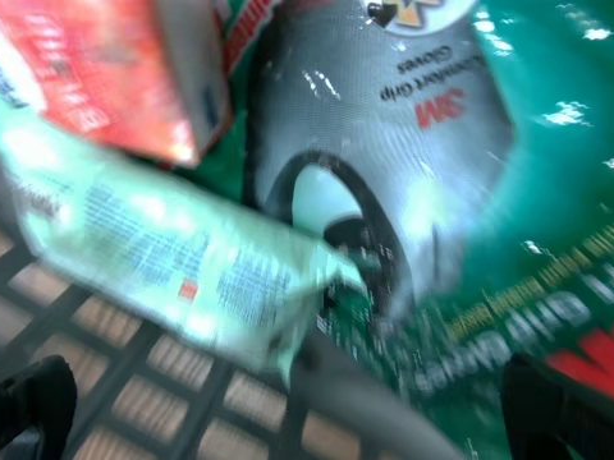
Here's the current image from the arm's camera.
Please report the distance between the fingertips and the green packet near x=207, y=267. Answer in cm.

roughly 5 centimetres

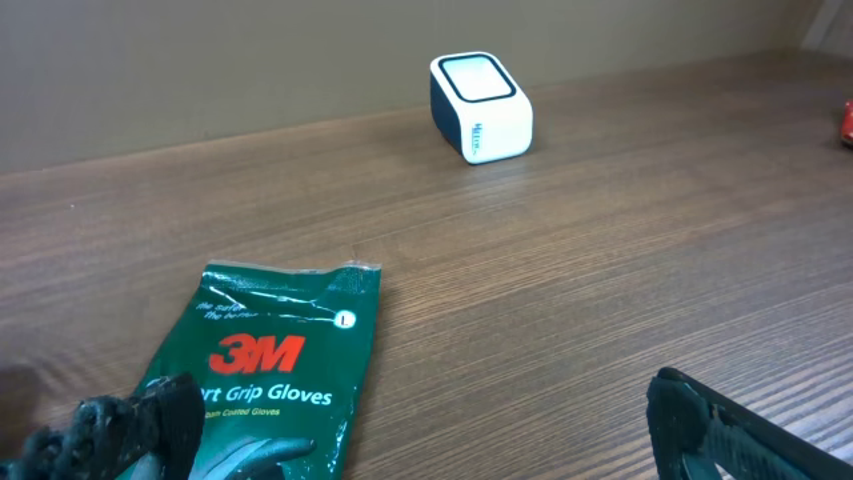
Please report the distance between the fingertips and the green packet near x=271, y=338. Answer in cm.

roughly 21 centimetres

